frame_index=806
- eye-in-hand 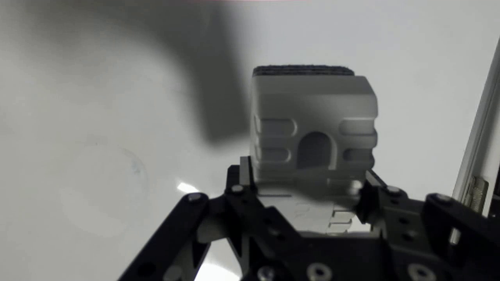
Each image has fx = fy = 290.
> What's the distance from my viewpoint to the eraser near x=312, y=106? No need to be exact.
approx. 12 centimetres
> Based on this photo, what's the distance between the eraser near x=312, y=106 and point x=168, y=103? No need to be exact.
approx. 20 centimetres
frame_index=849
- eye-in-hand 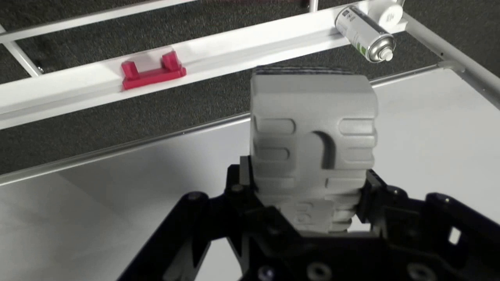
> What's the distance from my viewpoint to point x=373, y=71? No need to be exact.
approx. 199 centimetres
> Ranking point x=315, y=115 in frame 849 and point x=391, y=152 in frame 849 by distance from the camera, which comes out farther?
point x=391, y=152 in frame 849
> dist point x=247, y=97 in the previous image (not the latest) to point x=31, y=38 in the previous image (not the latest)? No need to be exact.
approx. 20 centimetres
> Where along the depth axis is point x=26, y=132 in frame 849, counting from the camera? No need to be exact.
approx. 177 centimetres
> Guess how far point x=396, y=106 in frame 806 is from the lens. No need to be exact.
approx. 35 centimetres
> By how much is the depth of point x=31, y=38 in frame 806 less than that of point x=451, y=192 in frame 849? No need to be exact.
20 centimetres
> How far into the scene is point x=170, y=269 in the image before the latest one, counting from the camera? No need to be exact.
approx. 8 centimetres
